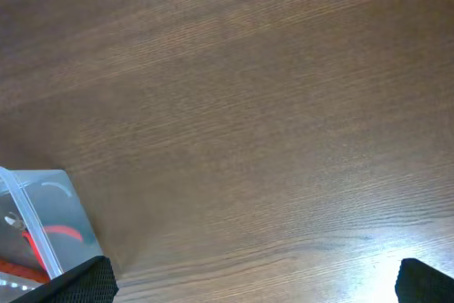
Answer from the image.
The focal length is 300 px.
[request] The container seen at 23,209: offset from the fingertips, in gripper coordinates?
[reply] 212 mm to the left; 79 mm down; 154 mm forward
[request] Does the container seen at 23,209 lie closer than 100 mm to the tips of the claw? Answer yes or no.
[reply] no
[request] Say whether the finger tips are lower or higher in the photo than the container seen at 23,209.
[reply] lower
